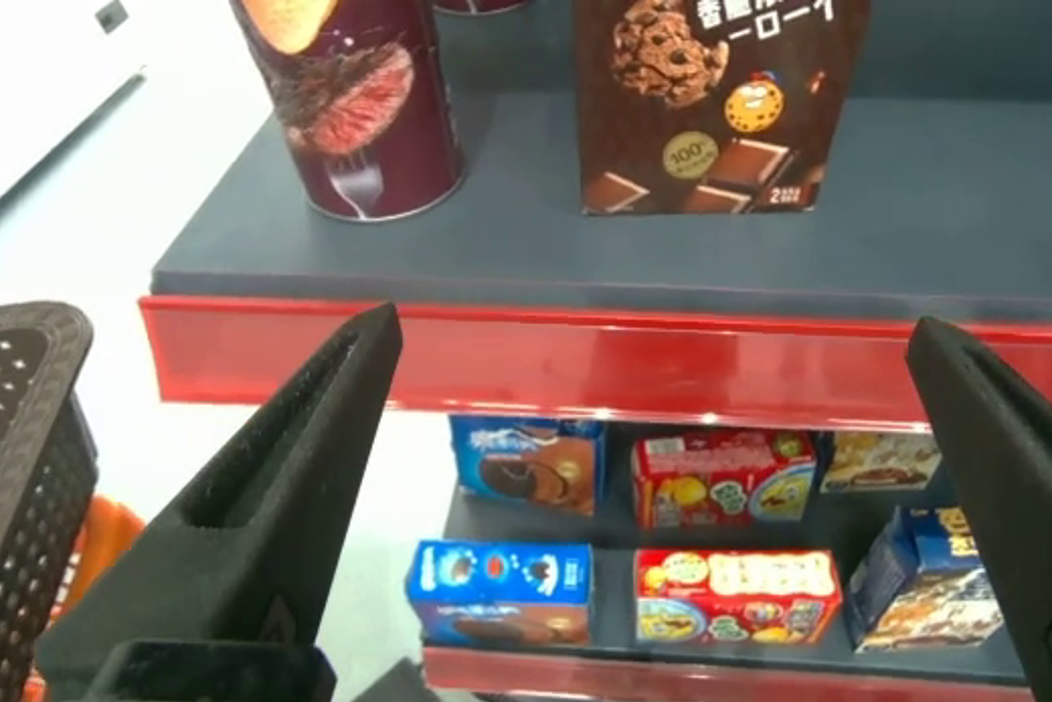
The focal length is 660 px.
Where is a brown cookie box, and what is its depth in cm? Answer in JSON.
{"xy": [707, 102], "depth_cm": 21.1}
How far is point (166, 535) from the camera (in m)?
0.075
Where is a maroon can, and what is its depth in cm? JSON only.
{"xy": [359, 102], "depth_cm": 21.4}
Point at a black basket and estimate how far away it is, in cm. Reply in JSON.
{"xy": [13, 486], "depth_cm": 25.4}
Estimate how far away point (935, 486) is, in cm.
58.6
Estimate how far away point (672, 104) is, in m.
0.211
